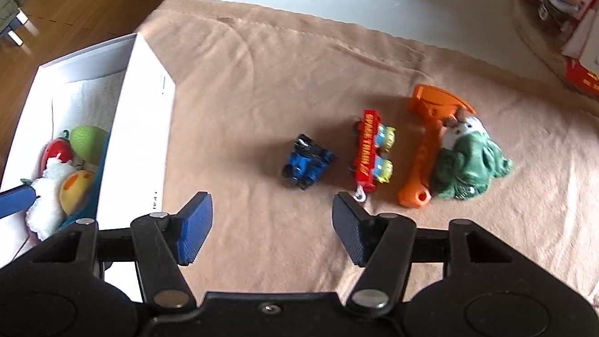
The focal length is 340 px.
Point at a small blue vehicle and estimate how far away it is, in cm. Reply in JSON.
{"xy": [308, 161], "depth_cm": 36.7}
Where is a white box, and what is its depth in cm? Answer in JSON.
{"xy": [132, 184], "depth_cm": 34.6}
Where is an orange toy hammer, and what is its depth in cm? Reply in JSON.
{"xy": [433, 104], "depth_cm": 35.3}
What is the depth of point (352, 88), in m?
0.431
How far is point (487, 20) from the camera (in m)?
0.444
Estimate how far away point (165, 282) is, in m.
0.062
